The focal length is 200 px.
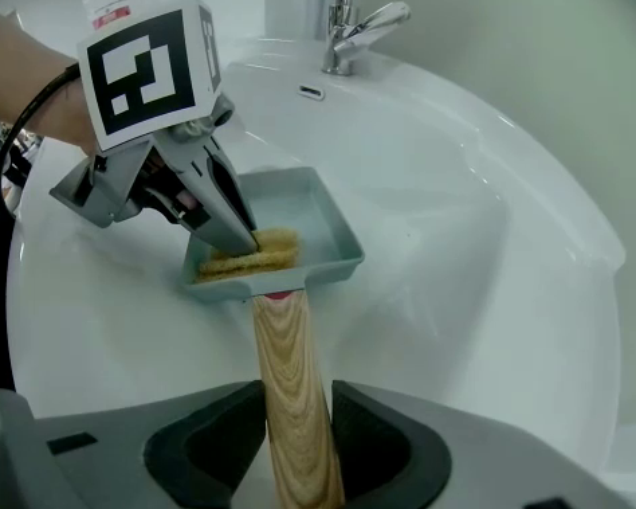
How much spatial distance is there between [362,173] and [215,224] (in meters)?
0.224

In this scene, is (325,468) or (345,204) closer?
(325,468)

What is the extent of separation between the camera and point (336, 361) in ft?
0.551

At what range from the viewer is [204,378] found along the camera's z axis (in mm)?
142

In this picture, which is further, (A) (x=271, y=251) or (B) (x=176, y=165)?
(A) (x=271, y=251)

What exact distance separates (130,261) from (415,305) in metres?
0.348

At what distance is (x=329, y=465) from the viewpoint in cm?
6.5

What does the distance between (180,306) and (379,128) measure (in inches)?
12.54

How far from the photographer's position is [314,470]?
54 mm

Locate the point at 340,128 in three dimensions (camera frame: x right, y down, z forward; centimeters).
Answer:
(3.4, -18.3, 27.7)

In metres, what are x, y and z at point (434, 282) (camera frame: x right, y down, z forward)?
(0.122, 0.027, 0.199)

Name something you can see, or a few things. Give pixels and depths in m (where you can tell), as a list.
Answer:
- yellow loofah scrubber (252, 259): 0.175 m
- chrome tap (357, 22)
- square grey-blue pan (317, 231): 0.250 m

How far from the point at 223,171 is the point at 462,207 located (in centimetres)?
25.9

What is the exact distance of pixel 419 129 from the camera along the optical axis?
0.217 meters

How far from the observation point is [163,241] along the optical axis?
229 mm

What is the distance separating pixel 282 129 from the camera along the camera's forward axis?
0.338 meters

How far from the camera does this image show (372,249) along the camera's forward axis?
257 millimetres

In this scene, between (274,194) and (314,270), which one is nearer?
(314,270)
